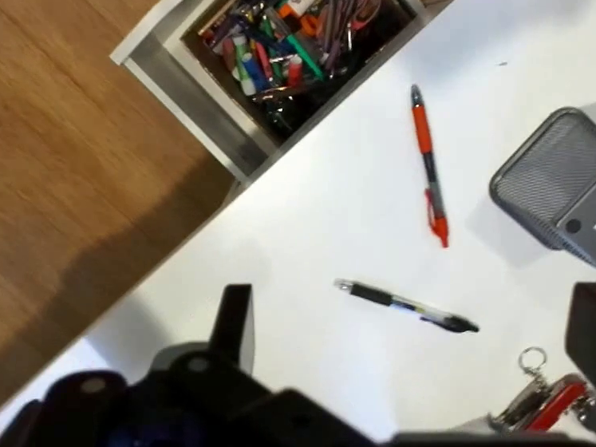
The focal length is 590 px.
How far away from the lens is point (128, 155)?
1231 millimetres

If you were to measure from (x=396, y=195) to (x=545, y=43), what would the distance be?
16.6 centimetres

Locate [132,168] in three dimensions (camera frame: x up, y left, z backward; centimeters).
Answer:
(11.6, 34.8, -124.0)

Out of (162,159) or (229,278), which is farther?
(162,159)

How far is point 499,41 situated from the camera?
46.7 centimetres

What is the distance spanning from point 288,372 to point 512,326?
217mm

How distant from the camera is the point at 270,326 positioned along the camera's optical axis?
0.551 m

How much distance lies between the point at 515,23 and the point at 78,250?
1.088 meters

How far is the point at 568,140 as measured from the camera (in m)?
0.480

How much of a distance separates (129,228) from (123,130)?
8.45 inches

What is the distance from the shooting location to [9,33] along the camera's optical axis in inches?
45.49

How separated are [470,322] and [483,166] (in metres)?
0.148

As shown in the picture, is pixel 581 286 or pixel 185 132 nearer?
pixel 581 286

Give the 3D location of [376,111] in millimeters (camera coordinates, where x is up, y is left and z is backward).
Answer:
(93, -65, -488)

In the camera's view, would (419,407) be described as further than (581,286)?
Yes

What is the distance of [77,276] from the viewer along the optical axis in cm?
132.2

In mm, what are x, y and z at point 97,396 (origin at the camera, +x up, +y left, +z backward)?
(-31, 36, -104)

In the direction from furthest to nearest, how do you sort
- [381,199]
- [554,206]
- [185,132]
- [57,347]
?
1. [57,347]
2. [185,132]
3. [381,199]
4. [554,206]

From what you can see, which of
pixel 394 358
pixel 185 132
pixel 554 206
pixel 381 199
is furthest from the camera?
pixel 185 132

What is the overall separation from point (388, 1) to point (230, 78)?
0.762 feet

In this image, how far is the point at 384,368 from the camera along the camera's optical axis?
56.0 cm

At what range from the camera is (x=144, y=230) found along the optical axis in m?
1.284

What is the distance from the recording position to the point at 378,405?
573mm
